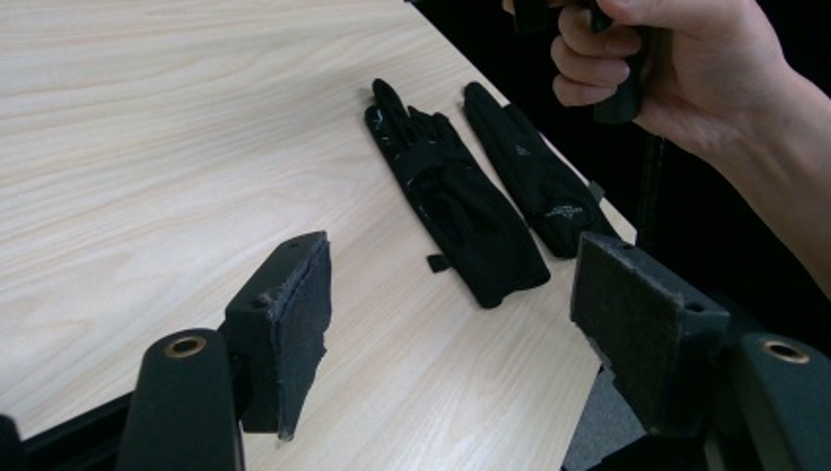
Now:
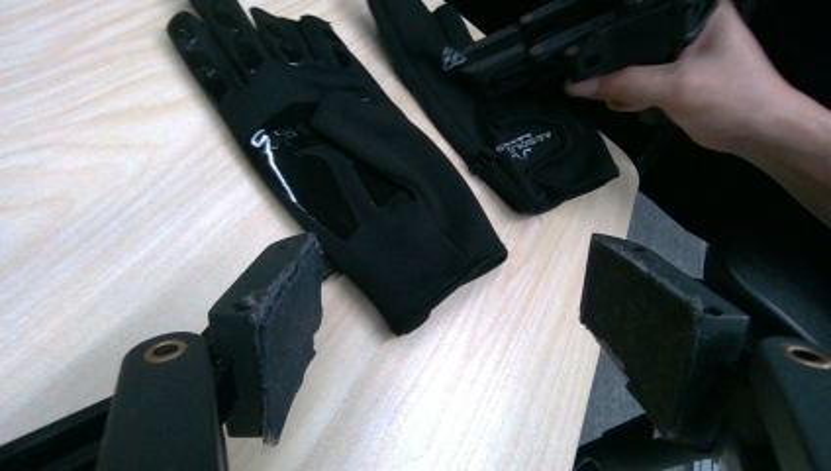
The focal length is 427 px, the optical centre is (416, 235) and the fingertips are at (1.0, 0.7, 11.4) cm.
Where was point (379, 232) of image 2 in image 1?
[476, 248]
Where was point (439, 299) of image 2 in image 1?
[509, 291]
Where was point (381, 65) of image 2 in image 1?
[476, 147]
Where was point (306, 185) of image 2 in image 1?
[436, 214]
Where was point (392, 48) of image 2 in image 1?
[483, 136]
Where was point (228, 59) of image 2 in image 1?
[398, 135]
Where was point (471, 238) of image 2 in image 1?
[528, 260]
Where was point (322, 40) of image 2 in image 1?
[446, 129]
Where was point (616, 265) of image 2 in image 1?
[604, 263]
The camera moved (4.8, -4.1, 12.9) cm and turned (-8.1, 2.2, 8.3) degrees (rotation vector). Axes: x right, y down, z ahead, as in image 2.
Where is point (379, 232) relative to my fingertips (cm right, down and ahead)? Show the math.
In image 1: (476, 248)
Lens distortion: small
Without the rotation = (476, 248) rotated by (8.1, -2.2, -8.3) degrees = (457, 180)
Shift in x = 457 - 379 = 78 px
Pixels from centre = 457 - 416 = 41 px
Depth = (focal length · move right - pixels from centre · move ahead) / shift = (427 · 4.8 - 41 · 12.9) / 78 = (2049.6 - 528.9) / 78 = 1520.7 / 78 = 19.5 cm
Right of the camera = (x - centre x) · depth / focal length = (379 - 416) · 19.5 / 427 = -1.7 cm
Down from the camera = (y - centre y) · depth / focal length = (232 - 235) · 19.5 / 427 = -0.1 cm
Offset = (right, down, depth) - fingertips = (-1.7, -0.1, 19.5) - (1.0, 0.7, 11.4) = (-2.7, -0.8, 8.1) cm
If I closed now, would that point be between the fingertips? no
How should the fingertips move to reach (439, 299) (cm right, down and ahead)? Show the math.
In image 1: (509, 291)
Lens distortion: small
Without the rotation = (509, 291) rotated by (8.1, -2.2, -8.3) degrees = (494, 218)
Shift in y = 218 - 299 = -81 px
Pixels from centre = 218 - 235 = -17 px
Depth = (focal length · move down - pixels from centre · move ahead) / shift = (427 · (-4.1) - (-17) · 12.9) / (-81) = (-1750.7 - (-219.3)) / (-81) = -1531.4 / (-81) = 18.9 cm
Right of the camera = (x - centre x) · depth / focal length = (439 - 416) · 18.9 / 427 = 1.0 cm
Down from the camera = (y - centre y) · depth / focal length = (299 - 235) · 18.9 / 427 = 2.8 cm
Offset = (right, down, depth) - fingertips = (1.0, 2.8, 18.9) - (1.0, 0.7, 11.4) = (0.0, 2.1, 7.5) cm
If I closed now, would that point be between the fingertips? no
